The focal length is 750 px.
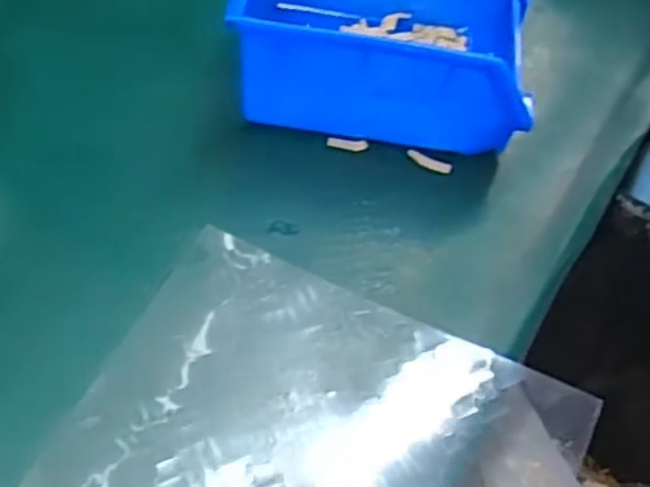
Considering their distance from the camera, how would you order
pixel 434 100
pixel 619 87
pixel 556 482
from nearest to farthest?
pixel 434 100, pixel 619 87, pixel 556 482

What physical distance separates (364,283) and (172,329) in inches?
3.44

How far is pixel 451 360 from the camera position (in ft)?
1.021

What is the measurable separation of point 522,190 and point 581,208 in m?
0.028

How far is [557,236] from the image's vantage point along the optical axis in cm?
35.2

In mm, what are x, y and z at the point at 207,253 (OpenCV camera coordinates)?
(-53, 5, 336)

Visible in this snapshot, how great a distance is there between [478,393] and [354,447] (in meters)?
0.054

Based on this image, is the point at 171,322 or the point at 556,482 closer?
the point at 171,322

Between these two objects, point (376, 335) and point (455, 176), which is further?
point (455, 176)

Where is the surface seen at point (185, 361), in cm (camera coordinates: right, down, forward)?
(-5.8, 4.9, 30.4)

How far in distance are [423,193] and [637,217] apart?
261mm

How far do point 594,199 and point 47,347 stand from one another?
0.258 metres

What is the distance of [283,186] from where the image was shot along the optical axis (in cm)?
35.9

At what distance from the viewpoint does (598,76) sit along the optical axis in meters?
0.420

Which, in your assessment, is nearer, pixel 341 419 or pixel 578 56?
pixel 341 419

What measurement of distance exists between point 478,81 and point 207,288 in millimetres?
145

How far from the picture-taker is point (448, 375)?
0.307m

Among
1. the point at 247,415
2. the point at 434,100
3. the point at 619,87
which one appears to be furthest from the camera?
the point at 619,87

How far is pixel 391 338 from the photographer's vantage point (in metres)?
0.318

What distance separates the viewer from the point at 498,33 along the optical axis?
40.2 cm

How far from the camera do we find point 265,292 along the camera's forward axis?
1.067 ft

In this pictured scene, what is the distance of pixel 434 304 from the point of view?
331mm

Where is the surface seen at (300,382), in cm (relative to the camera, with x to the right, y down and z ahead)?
(-1.0, 5.8, 30.5)
